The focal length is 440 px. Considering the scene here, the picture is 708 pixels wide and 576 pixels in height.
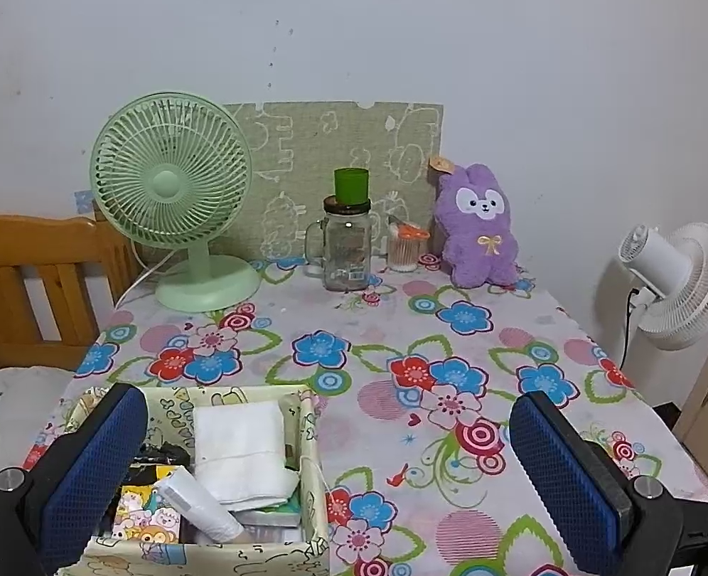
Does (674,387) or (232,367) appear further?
(674,387)

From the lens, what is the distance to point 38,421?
480mm

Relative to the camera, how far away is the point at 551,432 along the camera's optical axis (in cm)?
9.2

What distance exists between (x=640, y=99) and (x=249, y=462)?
0.982 m

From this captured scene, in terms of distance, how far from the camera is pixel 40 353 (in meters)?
0.792

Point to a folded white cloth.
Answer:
(244, 448)

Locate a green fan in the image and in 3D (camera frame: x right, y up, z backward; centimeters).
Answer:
[175,199], at (-22.1, 10.9, -50.4)

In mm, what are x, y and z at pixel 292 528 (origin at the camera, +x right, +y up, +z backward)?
(-45, -188, -302)

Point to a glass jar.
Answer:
(346,245)

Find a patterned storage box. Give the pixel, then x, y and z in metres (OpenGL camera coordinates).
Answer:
[207,565], at (-0.082, -0.165, -0.209)

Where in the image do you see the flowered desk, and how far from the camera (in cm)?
(392, 376), 51.0 cm

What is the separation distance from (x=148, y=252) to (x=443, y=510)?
2.245 ft

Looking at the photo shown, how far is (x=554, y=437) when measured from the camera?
9.0cm

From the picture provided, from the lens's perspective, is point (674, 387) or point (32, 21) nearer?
point (32, 21)

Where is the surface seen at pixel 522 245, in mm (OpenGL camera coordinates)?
(354, 84, -865)

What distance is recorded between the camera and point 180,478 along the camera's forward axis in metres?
0.254

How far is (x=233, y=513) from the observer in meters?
0.278

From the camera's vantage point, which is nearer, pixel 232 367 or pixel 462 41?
pixel 232 367

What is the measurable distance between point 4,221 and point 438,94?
867 mm

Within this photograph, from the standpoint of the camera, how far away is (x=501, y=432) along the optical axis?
42.4 cm

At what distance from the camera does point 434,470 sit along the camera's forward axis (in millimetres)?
385

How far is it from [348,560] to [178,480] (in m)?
0.151
